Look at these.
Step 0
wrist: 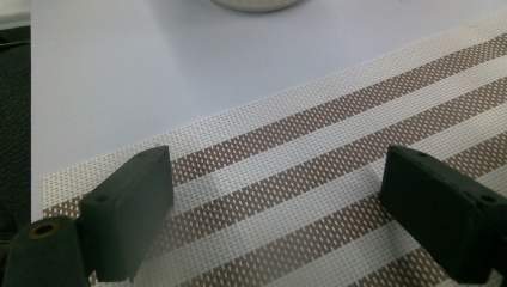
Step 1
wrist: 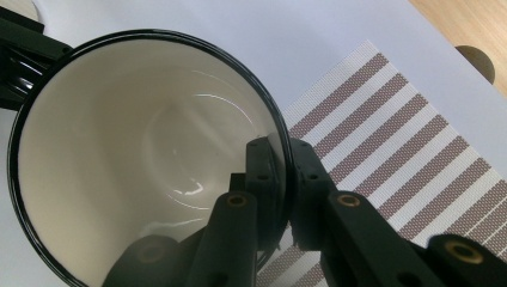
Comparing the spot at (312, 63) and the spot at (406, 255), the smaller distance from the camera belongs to the spot at (406, 255).
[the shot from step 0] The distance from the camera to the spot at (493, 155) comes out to 10.9 centimeters.
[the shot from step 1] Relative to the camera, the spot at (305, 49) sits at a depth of 21.4 centimeters.
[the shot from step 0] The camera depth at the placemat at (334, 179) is 10.5 centimeters.
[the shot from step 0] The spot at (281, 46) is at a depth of 14.2 centimeters.
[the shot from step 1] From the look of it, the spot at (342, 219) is 6.2 centimeters from the camera.
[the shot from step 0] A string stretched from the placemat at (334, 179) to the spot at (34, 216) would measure 11.8 centimeters.
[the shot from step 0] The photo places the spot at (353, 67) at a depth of 13.4 centimeters.
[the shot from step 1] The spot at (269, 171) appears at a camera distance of 8.2 centimeters.
